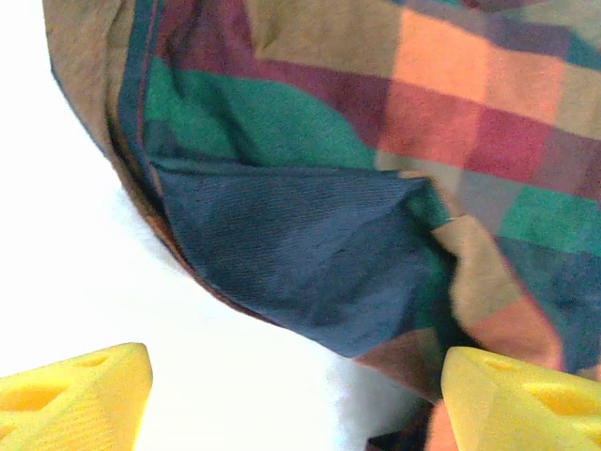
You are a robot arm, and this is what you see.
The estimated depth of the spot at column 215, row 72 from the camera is 15.9 centimeters.
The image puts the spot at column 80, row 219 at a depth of 17.1 centimeters.
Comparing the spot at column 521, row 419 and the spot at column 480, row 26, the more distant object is the spot at column 480, row 26.
